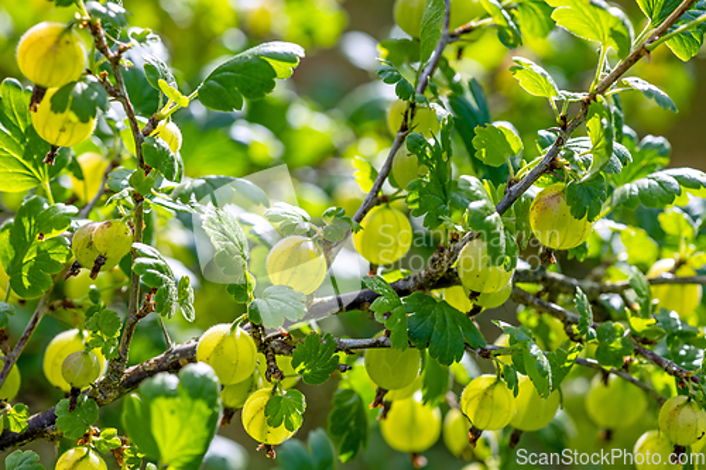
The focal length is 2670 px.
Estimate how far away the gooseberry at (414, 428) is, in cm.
87.5
